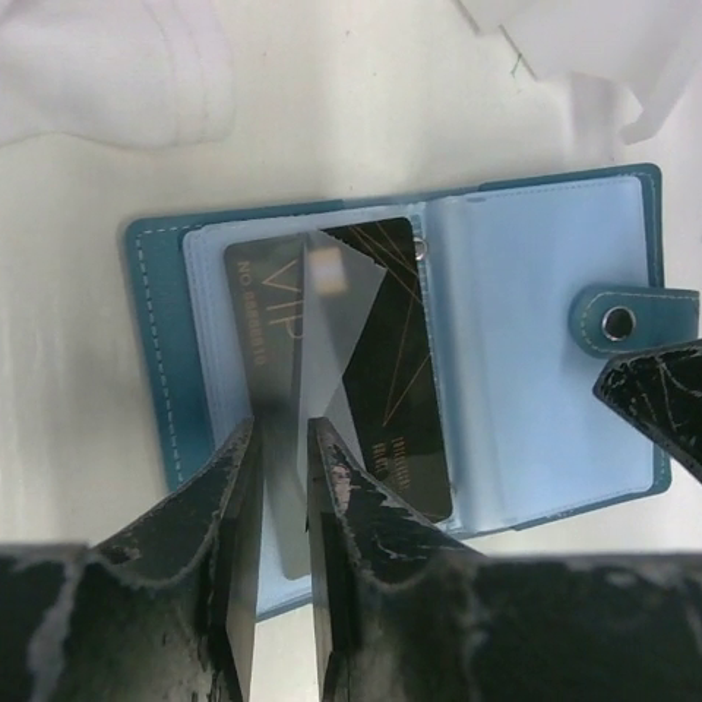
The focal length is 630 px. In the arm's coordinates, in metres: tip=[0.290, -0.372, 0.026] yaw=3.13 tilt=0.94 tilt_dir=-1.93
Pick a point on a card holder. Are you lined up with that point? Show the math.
Card holder: at (543, 285)
Spot straight below the gripper: (274, 428)
Error right in the image ≈ 0.083 m
Error up in the image ≈ 0.037 m
Image right, in the arm's axes = (cos(yaw), sin(yaw)) = (cos(3.13), sin(3.13)) = (-1.000, 0.012)
Image up, in the arm's axes = (-sin(yaw), cos(yaw)) = (-0.012, -1.000)
Move = error right * image right + error up * image up = 0.083 * (-1.000, 0.012) + 0.037 * (-0.012, -1.000) = (-0.083, -0.036) m
Target = tip + move = (0.290, -0.372) + (-0.083, -0.036) = (0.207, -0.408) m
Distance to move = sqrt((-0.083)^2 + (-0.036)^2) = 0.090 m
Lined up (within 0.02 m)? 0.090 >= 0.02, so no
